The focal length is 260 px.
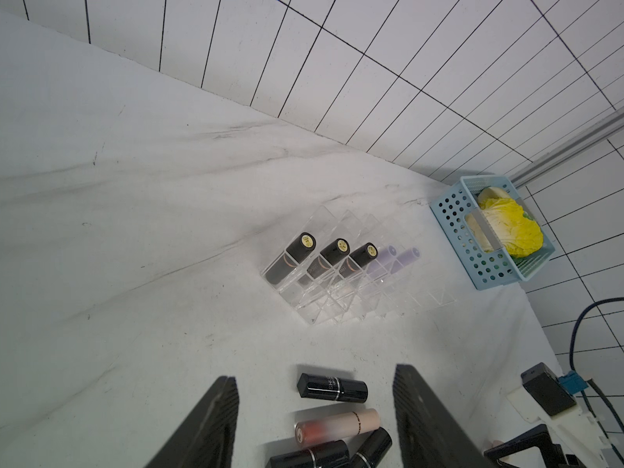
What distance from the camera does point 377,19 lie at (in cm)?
36.6

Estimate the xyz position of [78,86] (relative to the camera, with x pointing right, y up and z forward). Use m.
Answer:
(-0.252, 0.149, 0.273)

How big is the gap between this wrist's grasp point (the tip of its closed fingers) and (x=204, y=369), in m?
0.169

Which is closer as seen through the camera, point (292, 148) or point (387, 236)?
point (292, 148)

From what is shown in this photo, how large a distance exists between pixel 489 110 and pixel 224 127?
506 millimetres

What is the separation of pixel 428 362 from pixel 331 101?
412mm

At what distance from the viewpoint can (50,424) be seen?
0.540 feet

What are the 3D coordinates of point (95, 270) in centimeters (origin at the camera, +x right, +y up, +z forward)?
(-18.2, -2.8, 21.2)

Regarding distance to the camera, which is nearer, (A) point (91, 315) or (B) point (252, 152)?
(A) point (91, 315)

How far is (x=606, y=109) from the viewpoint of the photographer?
0.580 m

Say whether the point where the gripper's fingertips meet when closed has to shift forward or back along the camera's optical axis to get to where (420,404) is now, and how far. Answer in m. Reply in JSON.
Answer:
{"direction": "back", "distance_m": 0.024}

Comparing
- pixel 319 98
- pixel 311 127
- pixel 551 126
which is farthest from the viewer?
pixel 551 126

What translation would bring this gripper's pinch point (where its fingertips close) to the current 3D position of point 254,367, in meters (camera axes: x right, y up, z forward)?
(-0.051, -0.068, 0.153)

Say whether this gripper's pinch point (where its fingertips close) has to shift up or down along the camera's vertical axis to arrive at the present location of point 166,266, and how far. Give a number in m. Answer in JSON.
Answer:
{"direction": "up", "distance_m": 0.022}

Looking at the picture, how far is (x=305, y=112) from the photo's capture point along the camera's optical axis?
1.519ft

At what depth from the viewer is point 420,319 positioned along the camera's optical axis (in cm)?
40.7

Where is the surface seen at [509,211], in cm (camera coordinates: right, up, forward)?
(41.0, 4.5, 56.8)

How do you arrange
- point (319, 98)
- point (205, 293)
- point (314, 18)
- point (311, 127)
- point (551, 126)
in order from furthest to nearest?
point (551, 126)
point (311, 127)
point (319, 98)
point (314, 18)
point (205, 293)

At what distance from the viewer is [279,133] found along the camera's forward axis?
41.7 cm

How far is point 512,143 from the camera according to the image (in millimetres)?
627

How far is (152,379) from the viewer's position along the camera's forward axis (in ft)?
0.664

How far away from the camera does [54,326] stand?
0.606ft

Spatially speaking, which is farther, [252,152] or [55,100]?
[252,152]

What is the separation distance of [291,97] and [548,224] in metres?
0.702

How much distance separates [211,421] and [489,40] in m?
0.562

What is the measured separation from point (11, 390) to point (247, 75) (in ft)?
1.330

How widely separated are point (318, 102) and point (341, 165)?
0.351 feet
